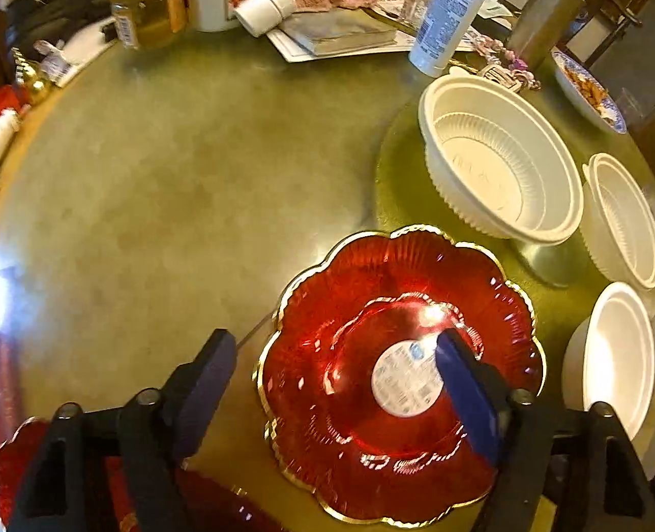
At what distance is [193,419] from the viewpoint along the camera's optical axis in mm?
75

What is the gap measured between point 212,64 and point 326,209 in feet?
0.636

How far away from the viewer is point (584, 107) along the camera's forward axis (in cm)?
29.4

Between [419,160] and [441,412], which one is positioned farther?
[419,160]

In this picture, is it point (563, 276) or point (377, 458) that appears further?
point (563, 276)

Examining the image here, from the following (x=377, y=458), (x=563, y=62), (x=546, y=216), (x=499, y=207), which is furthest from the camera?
(x=563, y=62)

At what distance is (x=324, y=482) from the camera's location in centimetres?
12.2

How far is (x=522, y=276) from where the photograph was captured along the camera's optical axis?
0.692 ft

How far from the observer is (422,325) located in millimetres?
171

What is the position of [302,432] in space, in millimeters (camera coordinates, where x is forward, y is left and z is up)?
(133, 12, -79)

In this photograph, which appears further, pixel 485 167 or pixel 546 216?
pixel 485 167

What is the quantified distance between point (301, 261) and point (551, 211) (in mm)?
193

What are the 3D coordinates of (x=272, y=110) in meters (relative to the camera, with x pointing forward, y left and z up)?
(0.239, 0.047, 0.131)

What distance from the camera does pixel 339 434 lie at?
5.77 inches

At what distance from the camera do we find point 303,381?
0.142 metres

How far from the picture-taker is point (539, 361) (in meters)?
0.150

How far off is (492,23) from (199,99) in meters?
0.443

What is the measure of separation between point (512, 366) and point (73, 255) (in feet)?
1.008

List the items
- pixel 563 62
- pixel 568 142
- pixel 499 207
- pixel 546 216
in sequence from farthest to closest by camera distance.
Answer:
pixel 563 62 → pixel 568 142 → pixel 499 207 → pixel 546 216

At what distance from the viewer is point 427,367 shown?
0.166 m

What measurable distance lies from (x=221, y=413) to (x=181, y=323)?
0.203 ft

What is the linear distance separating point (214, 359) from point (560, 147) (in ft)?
0.918

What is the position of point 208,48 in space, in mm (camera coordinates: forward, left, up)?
(251, 127, 224)
